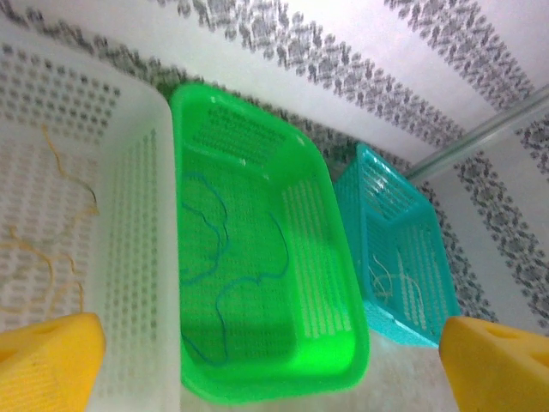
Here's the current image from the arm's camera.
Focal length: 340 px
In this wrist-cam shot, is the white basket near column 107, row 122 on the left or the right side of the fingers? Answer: left
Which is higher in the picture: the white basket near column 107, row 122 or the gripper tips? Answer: the white basket near column 107, row 122
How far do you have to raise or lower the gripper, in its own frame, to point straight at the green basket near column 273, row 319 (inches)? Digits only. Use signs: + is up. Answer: -10.3
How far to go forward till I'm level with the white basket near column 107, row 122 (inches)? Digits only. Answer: 12.1
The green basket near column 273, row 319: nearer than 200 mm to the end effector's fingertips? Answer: nope
